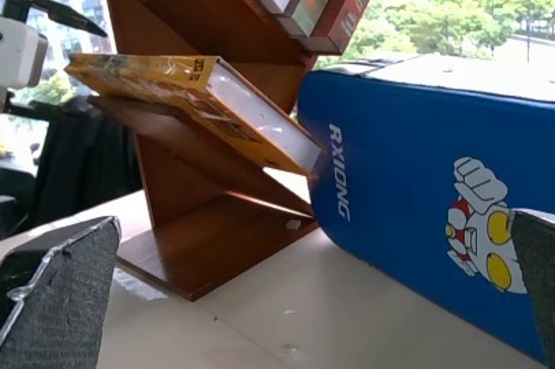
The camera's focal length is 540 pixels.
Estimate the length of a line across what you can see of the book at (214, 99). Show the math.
True size ≈ 18.2 cm
Endpoints: (115, 54), (319, 148)
Size in the image = √((319 - 115)² + (148 - 54)²) = 225 px
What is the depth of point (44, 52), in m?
0.447
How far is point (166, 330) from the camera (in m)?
0.450
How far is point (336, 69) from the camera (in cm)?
44.8
